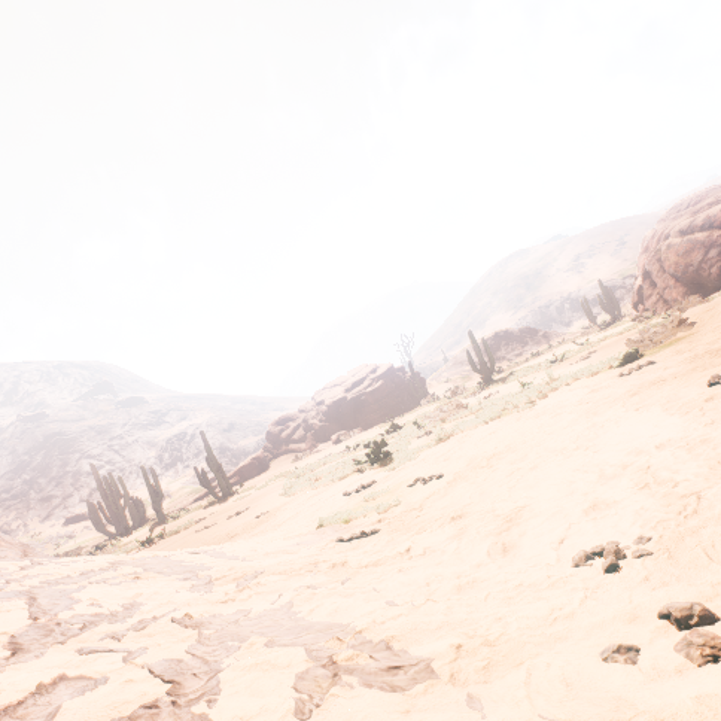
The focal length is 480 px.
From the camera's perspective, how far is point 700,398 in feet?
17.8

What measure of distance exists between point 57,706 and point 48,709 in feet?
0.09

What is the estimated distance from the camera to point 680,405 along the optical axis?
5.53m

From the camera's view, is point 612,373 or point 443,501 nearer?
point 443,501

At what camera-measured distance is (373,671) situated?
63.9 inches

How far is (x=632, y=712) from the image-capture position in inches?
50.2

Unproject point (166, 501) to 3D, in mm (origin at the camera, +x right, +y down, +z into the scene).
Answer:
(-19368, 14169, 45867)

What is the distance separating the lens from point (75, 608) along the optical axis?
8.61 feet

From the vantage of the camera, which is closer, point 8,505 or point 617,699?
point 617,699

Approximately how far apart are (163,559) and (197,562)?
713 mm

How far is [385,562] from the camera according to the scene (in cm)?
363

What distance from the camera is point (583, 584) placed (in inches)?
93.7

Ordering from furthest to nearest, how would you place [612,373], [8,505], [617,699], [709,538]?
1. [8,505]
2. [612,373]
3. [709,538]
4. [617,699]

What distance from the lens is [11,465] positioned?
65.1 meters

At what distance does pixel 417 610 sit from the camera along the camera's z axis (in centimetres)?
243

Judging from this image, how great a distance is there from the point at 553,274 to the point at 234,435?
186ft

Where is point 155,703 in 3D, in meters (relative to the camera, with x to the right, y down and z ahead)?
(-0.64, 1.07, 1.39)

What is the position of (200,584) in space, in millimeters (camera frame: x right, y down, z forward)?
(-1182, 1661, 3359)

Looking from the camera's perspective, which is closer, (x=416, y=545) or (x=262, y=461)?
(x=416, y=545)

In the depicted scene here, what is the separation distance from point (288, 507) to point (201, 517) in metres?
9.44

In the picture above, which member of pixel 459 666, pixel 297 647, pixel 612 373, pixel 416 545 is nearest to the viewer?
pixel 459 666

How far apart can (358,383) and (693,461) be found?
3402 cm

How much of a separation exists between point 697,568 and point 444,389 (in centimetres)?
4232
